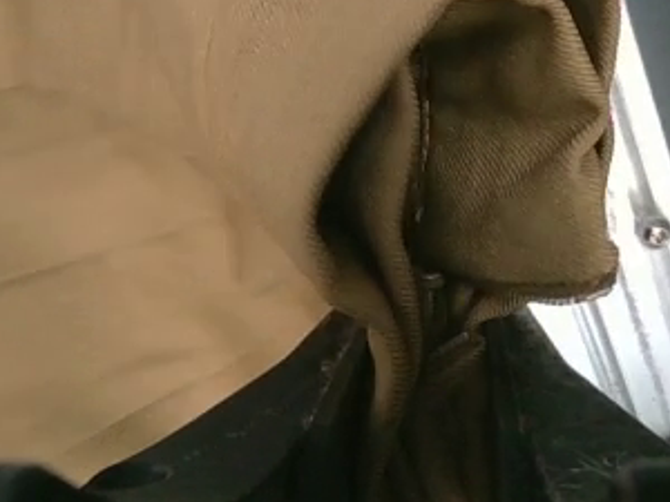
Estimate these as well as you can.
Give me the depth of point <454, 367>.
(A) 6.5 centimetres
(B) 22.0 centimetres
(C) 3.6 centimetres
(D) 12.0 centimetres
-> (D) 12.0 centimetres
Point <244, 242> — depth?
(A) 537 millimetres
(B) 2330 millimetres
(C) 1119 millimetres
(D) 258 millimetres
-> (D) 258 millimetres
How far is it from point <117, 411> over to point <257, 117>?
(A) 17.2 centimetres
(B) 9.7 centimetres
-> (A) 17.2 centimetres
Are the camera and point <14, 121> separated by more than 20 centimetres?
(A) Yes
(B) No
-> (A) Yes
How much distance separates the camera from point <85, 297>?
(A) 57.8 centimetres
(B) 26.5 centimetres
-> (B) 26.5 centimetres
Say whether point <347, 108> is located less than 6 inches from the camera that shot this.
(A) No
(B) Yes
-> (B) Yes
